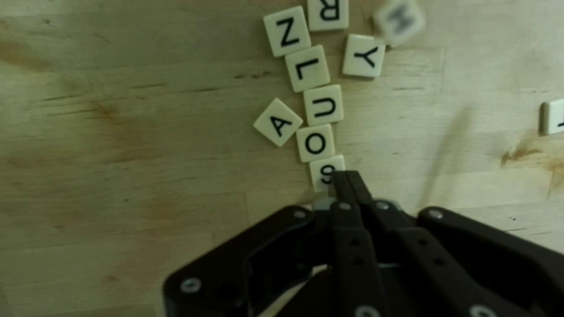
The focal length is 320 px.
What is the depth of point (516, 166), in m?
0.188
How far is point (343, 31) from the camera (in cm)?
15.5
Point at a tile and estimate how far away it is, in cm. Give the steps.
Location: (279, 121)
Opposite edges: (266, 136), (290, 109)
Size in the image = sqrt((290 - 266)^2 + (136 - 109)^2) = 36 px
Real size: about 1.9 cm
Distance = focal length * real size / size in the image = 320 * 1.9 / 36 = 16.9 cm
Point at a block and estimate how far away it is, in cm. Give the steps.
Location: (284, 22)
Opposite edges: (268, 37), (307, 26)
Size in the image = sqrt((307 - 268)^2 + (37 - 26)^2) = 41 px
Real size: about 1.9 cm
Distance = focal length * real size / size in the image = 320 * 1.9 / 41 = 14.8 cm
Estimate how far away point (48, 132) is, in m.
0.160
